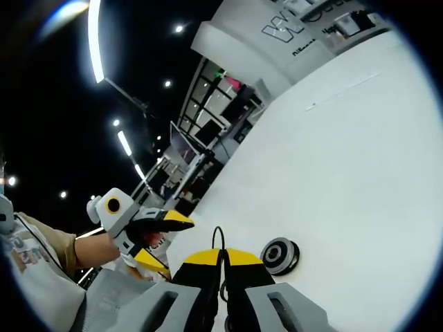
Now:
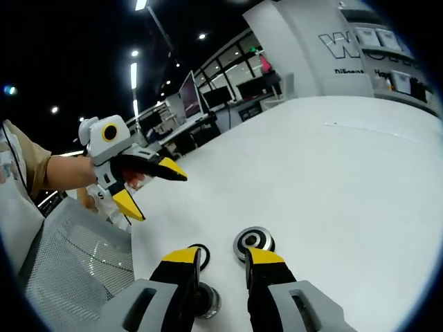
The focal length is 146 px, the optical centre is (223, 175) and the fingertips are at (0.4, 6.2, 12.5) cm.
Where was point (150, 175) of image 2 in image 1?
[165, 231]
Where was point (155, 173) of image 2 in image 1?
[166, 228]
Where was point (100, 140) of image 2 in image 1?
[108, 214]
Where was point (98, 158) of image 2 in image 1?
[113, 230]
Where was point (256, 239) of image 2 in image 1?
[277, 251]
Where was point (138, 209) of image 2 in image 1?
[159, 262]
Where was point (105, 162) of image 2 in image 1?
[121, 232]
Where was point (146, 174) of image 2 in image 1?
[162, 231]
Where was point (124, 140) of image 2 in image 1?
[129, 207]
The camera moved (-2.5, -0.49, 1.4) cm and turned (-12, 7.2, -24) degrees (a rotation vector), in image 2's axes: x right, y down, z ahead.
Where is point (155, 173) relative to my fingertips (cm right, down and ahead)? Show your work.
Same point in image 1: (166, 228)
Lens distortion: too large to triangulate
Estimated depth ≈ 20.2 cm
Right of the camera ≈ -10.1 cm
Down from the camera ≈ -0.4 cm
Offset = (right, down, depth) − fingertips = (-10.1, -0.4, 20.2) − (0.4, 6.2, 12.5) = (-10.5, -6.6, 7.7) cm
Would closing now pinch that exact spot? no
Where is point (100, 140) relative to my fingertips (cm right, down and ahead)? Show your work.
Same point in image 1: (108, 214)
Lens distortion: too large to triangulate
Estimated depth ≈ 15.4 cm
Right of the camera ≈ -18.0 cm
Down from the camera ≈ -5.3 cm
Offset = (right, down, depth) − fingertips = (-18.0, -5.3, 15.4) − (0.4, 6.2, 12.5) = (-18.4, -11.5, 2.9) cm
Would closing now pinch that exact spot? no
